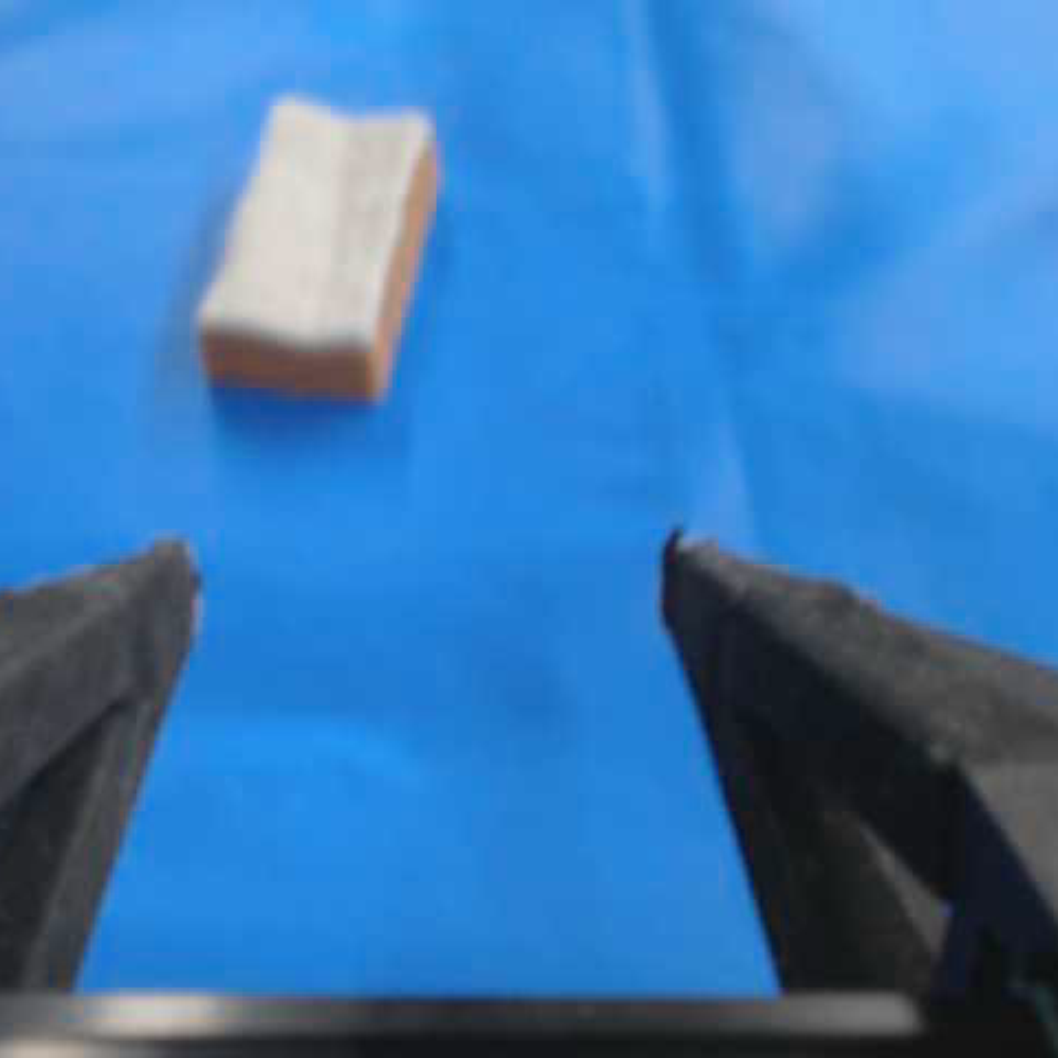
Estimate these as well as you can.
For my lab report, what is the width of the sponge located at [320, 214]? Give it in centimeters. Leave out the unit.
Answer:
6.5
The sponge located at [320, 214] is how far from the camera? Give it in centimeters. Leave out the unit.
Answer:
44.3
